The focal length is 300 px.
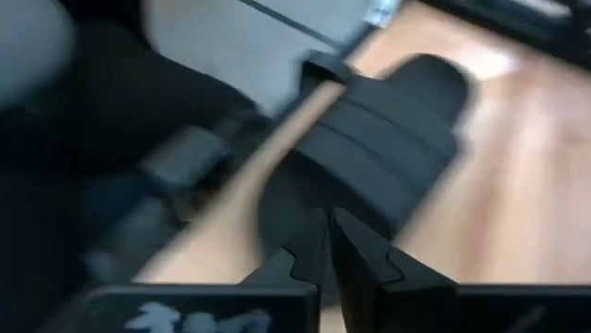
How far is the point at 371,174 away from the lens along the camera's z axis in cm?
17.0

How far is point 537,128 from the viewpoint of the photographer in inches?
11.75

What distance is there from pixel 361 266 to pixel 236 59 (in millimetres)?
1592

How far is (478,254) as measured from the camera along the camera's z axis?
21.4cm

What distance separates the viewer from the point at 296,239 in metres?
0.078

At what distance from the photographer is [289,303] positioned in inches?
1.37

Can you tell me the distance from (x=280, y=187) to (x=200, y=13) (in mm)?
1829

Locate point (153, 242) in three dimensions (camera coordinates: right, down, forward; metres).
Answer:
(-0.089, 0.048, 0.190)

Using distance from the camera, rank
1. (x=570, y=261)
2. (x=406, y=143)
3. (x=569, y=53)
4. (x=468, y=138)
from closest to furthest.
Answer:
(x=406, y=143) → (x=570, y=261) → (x=468, y=138) → (x=569, y=53)

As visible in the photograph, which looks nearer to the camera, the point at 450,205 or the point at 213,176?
the point at 213,176

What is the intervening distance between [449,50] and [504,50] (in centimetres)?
7.9

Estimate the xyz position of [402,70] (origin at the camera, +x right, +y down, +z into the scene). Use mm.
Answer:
(94, -84, 266)

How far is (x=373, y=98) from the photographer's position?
0.637 ft

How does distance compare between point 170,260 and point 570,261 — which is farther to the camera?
point 570,261

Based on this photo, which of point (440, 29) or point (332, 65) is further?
point (440, 29)

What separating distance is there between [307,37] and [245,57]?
0.397 m

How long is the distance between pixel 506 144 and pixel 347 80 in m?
0.160

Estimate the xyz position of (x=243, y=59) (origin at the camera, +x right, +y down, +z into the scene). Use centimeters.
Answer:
(-26.4, -53.8, 153.4)

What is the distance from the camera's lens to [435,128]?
182 millimetres

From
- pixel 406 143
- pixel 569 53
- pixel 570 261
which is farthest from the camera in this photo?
pixel 569 53

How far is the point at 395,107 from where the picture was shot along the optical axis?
7.53 inches

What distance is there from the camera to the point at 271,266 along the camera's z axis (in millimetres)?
64

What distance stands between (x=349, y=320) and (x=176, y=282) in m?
0.139
